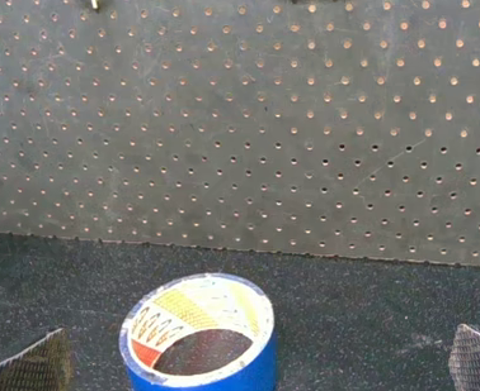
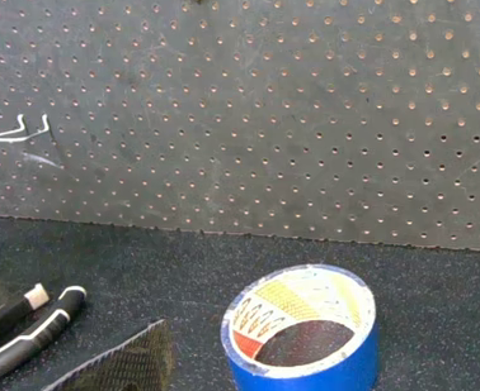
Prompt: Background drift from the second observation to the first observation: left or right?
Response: Left

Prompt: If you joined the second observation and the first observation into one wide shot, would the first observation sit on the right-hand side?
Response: Yes

